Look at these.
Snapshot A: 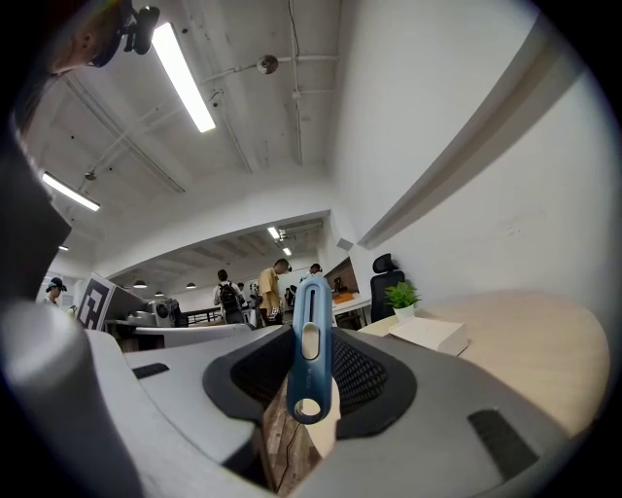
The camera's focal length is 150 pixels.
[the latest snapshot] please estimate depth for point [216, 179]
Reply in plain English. The depth at point [216, 179] is 2.38 m.
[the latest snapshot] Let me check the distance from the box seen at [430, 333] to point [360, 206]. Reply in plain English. The real-world distance between the box seen at [430, 333] and point [360, 206] is approximately 1.54 m.
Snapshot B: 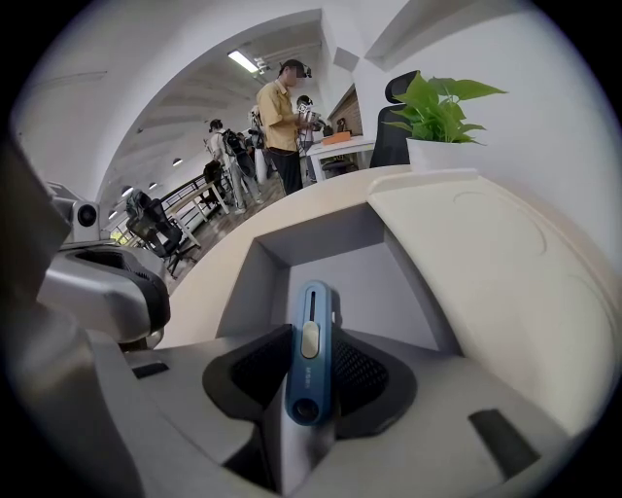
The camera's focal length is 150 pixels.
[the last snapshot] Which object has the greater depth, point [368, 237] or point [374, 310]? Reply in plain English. Of point [368, 237] and point [374, 310], the one farther from the camera is point [368, 237].
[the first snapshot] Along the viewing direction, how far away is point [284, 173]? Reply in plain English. The picture puts point [284, 173] at a depth of 2.42 m.
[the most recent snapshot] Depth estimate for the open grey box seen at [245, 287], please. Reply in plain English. From where the picture was taken, the open grey box seen at [245, 287] is about 0.12 m away.
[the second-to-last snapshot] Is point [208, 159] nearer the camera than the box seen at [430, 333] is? No
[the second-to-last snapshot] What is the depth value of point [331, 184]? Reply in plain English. The depth of point [331, 184] is 2.39 m.
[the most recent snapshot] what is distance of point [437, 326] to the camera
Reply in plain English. Point [437, 326] has a depth from the camera of 0.07 m.
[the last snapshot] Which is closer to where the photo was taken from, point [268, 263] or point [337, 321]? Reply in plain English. Comparing point [268, 263] and point [337, 321], the smaller distance from the camera belongs to point [337, 321].
